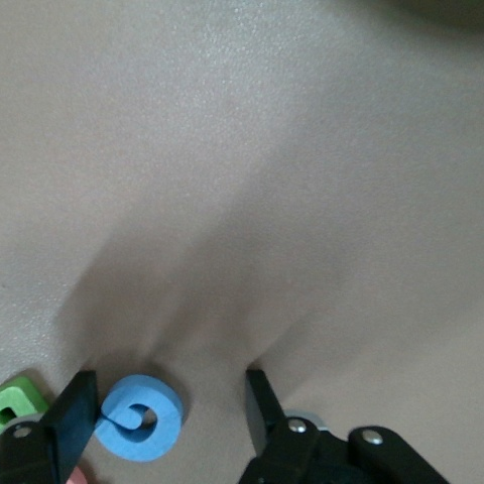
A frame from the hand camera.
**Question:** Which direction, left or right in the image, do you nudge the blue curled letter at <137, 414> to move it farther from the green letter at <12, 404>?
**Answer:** Right

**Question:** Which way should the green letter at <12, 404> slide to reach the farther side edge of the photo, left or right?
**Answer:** Right

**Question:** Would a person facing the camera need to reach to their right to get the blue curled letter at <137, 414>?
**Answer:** Yes

